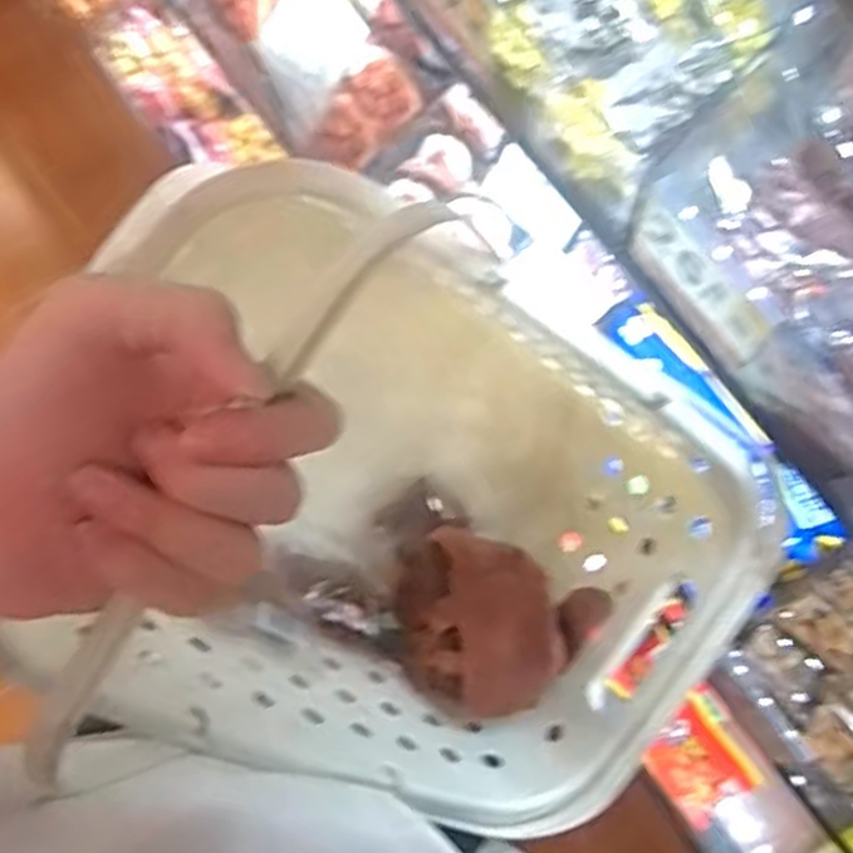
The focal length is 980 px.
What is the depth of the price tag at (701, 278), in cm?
50.5
